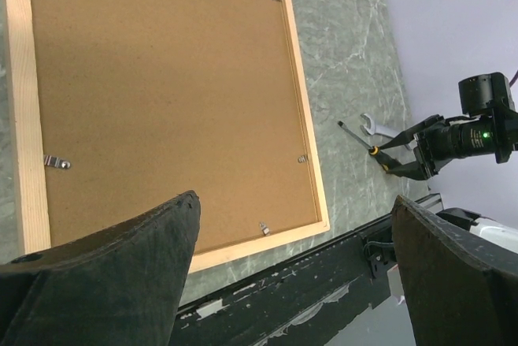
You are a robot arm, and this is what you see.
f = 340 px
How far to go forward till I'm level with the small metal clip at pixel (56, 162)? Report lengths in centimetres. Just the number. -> 8.4
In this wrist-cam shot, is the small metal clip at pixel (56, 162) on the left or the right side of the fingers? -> left
